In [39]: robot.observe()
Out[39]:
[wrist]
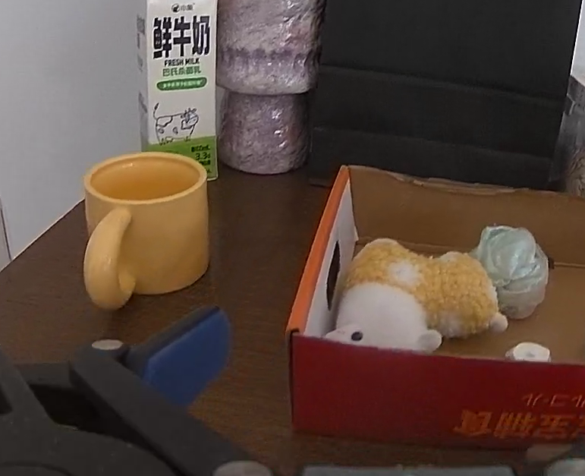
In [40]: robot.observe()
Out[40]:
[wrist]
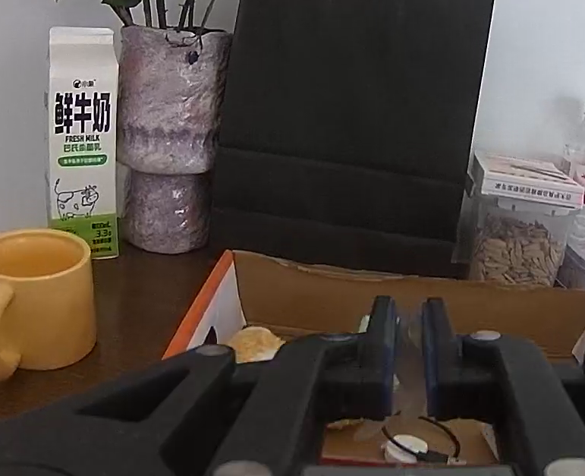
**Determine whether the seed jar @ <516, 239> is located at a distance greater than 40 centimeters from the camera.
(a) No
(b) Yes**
(b) Yes

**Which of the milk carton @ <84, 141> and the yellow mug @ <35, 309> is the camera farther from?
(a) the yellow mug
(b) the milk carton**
(b) the milk carton

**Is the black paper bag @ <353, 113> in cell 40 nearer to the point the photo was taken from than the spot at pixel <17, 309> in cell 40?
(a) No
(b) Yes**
(a) No

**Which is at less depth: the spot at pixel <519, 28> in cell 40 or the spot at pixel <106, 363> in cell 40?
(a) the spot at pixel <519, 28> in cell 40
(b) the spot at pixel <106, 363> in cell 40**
(b) the spot at pixel <106, 363> in cell 40

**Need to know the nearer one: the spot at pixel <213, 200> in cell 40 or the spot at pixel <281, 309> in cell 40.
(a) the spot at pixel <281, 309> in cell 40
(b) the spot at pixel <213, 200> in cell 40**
(a) the spot at pixel <281, 309> in cell 40

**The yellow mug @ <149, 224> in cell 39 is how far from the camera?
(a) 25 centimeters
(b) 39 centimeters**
(b) 39 centimeters

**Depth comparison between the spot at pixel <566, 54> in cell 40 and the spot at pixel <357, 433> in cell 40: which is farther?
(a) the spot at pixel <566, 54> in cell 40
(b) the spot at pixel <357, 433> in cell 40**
(a) the spot at pixel <566, 54> in cell 40

